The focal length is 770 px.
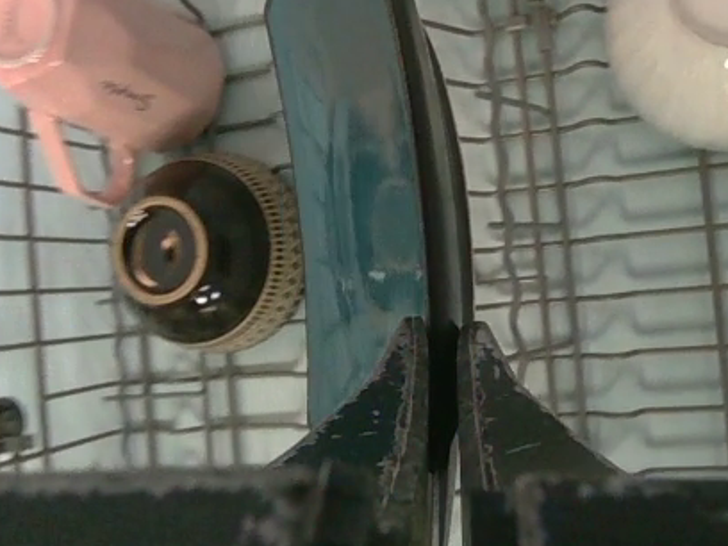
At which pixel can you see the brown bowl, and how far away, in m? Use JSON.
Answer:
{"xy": [202, 252], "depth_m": 0.386}

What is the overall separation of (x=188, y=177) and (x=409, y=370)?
1.050ft

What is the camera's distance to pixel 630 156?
37.6 cm

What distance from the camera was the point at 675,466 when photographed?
0.369 m

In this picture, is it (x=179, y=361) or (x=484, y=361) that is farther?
(x=179, y=361)

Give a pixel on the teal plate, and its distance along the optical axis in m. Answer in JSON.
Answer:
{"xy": [354, 136], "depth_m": 0.169}

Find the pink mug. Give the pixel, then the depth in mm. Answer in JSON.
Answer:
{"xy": [95, 47], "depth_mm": 371}

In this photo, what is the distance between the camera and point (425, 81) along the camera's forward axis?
13.0 cm

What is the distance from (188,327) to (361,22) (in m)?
0.283

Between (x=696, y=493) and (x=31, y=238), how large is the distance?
0.478 meters

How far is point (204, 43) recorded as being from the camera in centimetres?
44.2

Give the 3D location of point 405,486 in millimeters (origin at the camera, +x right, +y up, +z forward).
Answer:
(4, -21, 76)

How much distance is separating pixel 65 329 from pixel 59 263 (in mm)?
42

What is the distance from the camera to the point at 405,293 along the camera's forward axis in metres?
0.155

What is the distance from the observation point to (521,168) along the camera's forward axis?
396mm

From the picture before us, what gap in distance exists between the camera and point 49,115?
39.0 cm

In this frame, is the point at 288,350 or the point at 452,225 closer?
the point at 452,225

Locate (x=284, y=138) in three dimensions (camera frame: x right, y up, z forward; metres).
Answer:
(-0.045, 0.078, 0.448)

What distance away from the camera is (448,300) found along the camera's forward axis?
131 millimetres

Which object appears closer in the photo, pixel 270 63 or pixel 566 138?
pixel 566 138
